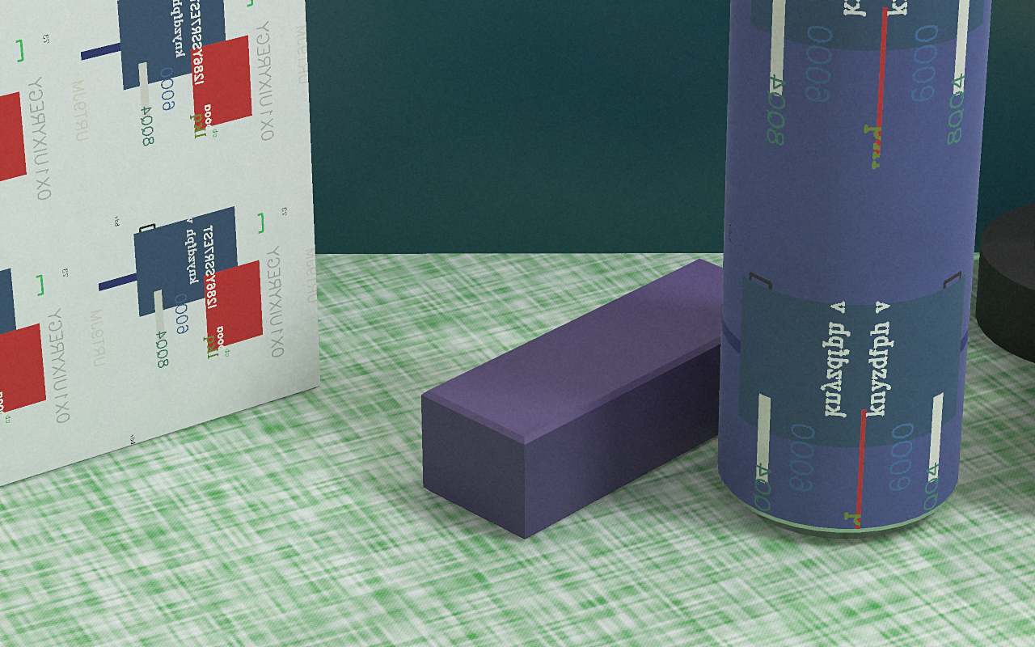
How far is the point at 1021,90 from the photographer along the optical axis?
0.77 metres

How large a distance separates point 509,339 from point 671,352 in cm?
7.0

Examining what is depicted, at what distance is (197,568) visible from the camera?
66.0 cm

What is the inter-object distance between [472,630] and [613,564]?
39 millimetres

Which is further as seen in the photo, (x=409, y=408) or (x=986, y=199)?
(x=986, y=199)

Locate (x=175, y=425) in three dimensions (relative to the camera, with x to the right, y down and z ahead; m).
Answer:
(-0.078, 0.023, 0.710)

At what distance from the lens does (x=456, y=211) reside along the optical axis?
2.583 ft

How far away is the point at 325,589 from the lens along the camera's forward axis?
652 mm

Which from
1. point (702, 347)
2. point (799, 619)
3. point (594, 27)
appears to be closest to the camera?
point (799, 619)

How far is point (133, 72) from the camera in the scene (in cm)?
66.7

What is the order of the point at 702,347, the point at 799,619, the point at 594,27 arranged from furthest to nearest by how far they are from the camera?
the point at 594,27 → the point at 702,347 → the point at 799,619

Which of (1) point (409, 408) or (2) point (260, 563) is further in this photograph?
(1) point (409, 408)

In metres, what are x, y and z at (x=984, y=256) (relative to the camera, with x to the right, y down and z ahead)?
(0.112, -0.016, 0.747)

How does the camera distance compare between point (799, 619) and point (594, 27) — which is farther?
point (594, 27)

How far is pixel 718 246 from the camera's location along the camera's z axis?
2.597 ft

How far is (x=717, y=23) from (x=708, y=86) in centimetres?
1.7

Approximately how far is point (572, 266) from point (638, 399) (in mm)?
110

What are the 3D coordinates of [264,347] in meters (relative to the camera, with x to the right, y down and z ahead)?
(-0.058, 0.006, 0.716)

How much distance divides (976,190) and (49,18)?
0.646ft

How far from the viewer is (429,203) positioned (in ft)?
2.58

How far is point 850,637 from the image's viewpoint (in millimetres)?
635

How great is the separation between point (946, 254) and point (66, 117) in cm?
18.8

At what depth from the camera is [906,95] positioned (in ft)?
2.03
